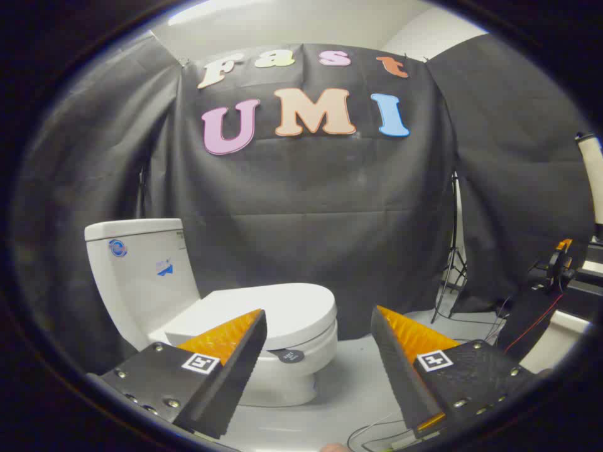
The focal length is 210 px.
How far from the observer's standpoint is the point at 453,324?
2.623ft

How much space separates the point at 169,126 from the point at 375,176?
1.15 m

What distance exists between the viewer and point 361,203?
0.88m

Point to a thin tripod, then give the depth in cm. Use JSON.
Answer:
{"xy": [453, 263], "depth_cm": 101.4}

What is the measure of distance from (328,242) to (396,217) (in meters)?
0.34

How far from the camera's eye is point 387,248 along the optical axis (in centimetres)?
87.4

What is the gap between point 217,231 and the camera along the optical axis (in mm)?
911

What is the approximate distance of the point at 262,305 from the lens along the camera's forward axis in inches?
17.17

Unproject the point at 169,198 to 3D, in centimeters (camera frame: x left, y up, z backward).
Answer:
(66.9, 16.3, -87.8)

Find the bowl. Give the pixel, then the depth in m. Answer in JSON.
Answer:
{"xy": [298, 370], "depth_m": 0.280}

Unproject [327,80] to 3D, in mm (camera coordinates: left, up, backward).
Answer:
(-111, 908, -841)

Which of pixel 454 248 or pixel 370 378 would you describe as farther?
pixel 454 248

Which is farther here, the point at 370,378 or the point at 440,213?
the point at 440,213

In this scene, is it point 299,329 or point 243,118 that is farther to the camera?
point 243,118

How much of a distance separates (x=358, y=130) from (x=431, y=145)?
0.39 metres

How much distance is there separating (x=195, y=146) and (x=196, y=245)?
1.909ft

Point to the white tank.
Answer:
(134, 275)

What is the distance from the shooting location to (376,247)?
34.38 inches

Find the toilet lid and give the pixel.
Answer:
[270,309]

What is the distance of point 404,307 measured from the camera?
0.96 metres

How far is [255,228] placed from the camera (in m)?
0.90
